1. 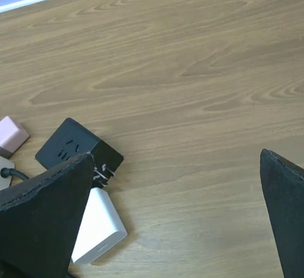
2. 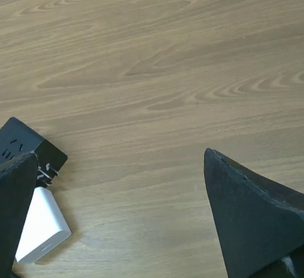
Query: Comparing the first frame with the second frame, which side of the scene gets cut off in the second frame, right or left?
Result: Left.
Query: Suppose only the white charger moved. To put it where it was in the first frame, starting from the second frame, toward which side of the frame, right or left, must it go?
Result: Right.
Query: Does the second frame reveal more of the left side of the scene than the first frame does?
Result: No.
